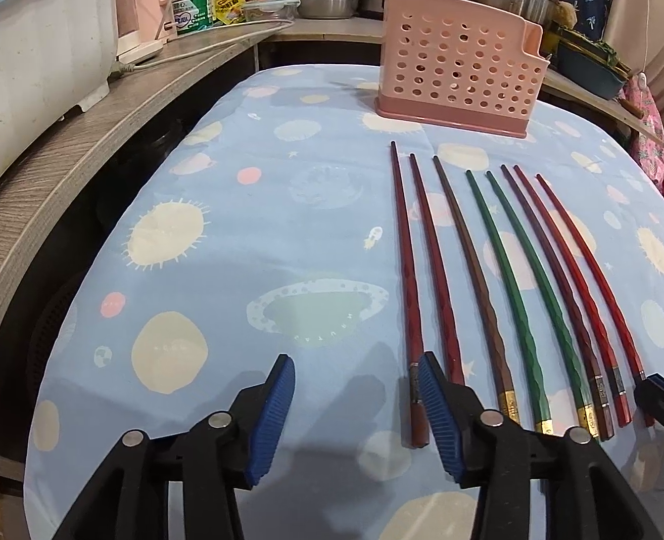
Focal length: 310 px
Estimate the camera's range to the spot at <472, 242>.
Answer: 187mm
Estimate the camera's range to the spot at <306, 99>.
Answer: 327mm
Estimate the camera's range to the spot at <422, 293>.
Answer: 167mm
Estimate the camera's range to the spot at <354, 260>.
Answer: 181mm
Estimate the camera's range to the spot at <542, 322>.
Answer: 152mm
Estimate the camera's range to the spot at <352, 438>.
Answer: 122mm
